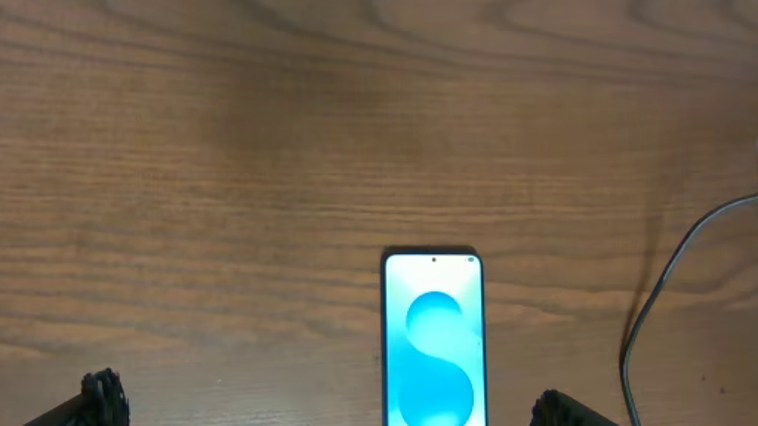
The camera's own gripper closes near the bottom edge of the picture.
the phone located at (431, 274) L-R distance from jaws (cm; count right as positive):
+7
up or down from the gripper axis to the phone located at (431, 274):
down
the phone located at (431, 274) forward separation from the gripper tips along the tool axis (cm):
23
